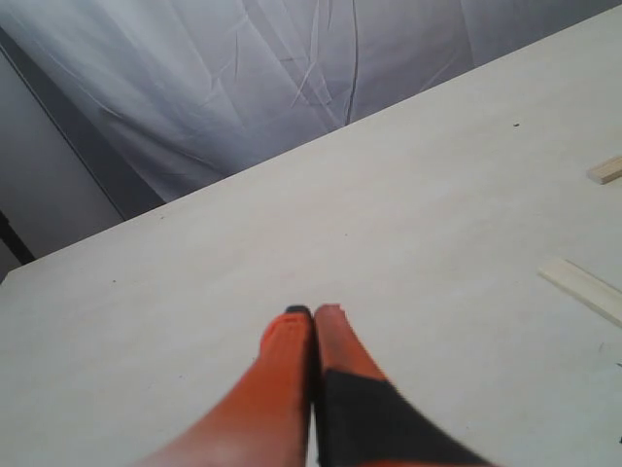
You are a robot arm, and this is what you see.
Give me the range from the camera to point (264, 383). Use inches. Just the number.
3.2

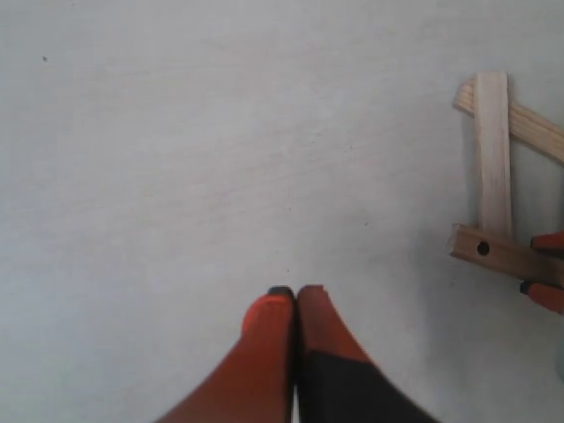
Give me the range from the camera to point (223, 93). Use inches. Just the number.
10.6

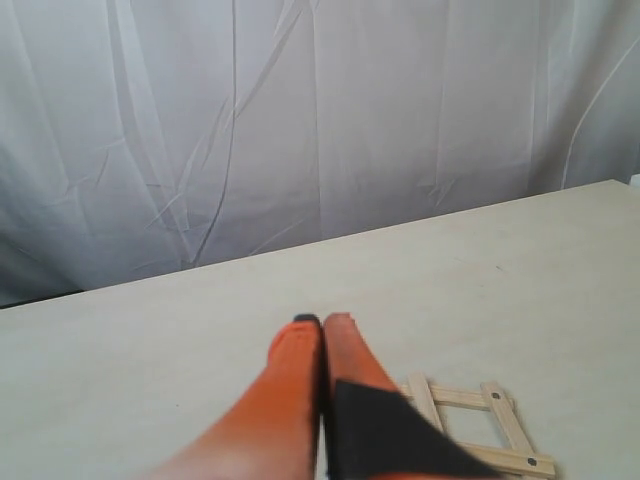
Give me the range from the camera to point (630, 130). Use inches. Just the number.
43.0

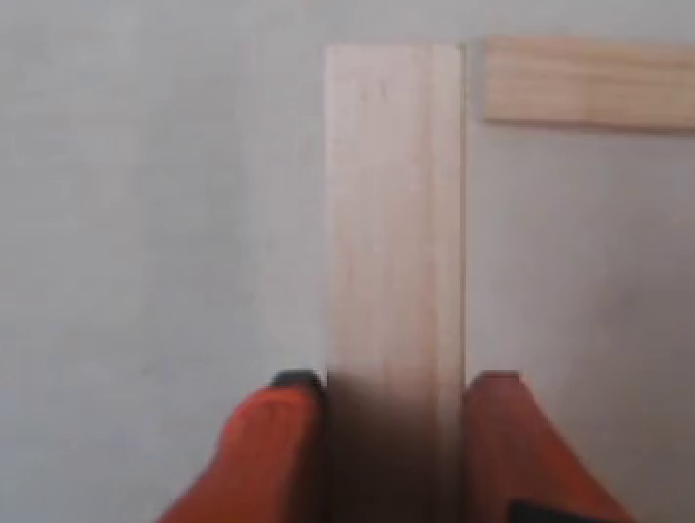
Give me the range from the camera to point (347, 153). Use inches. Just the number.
4.1

